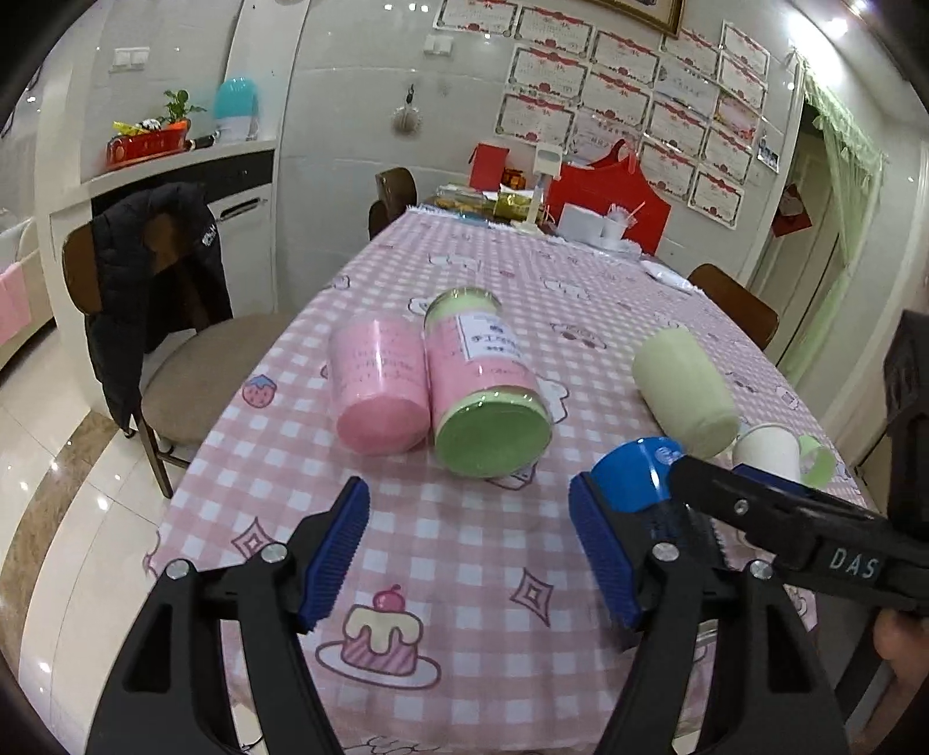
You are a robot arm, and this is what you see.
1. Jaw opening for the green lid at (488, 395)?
about 63 millimeters
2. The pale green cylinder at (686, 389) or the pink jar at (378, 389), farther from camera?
the pale green cylinder
